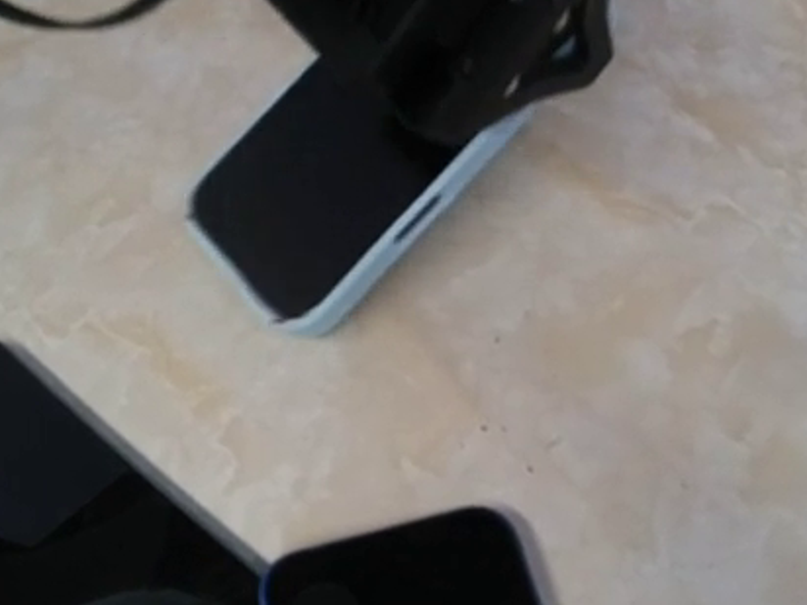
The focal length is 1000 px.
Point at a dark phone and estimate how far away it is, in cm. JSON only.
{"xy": [449, 572], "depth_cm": 25.4}
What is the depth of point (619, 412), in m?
0.287
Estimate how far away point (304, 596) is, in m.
0.250
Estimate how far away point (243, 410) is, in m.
0.294
